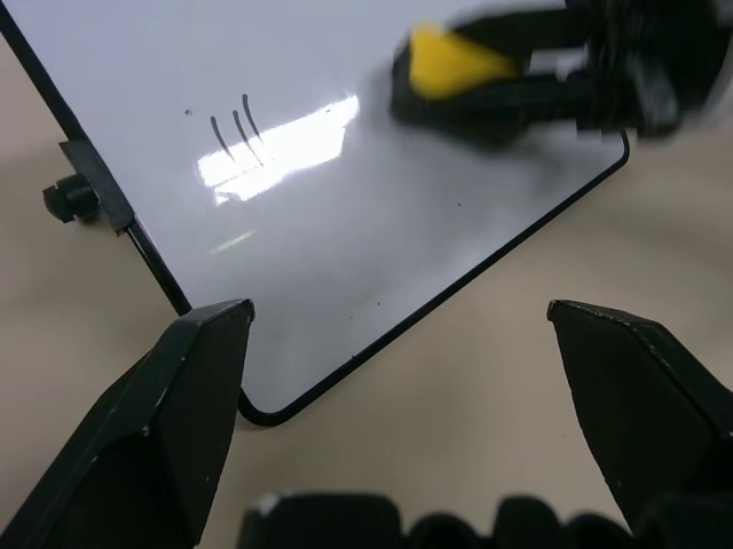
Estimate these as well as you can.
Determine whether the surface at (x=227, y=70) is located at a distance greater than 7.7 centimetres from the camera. yep
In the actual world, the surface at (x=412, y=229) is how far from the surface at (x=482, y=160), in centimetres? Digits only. 5.6
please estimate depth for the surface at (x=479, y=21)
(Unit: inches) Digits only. 7.4
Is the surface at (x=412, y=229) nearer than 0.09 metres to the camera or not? nope
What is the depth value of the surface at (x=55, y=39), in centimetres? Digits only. 14.4
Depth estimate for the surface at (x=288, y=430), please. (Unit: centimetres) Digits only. 17.1
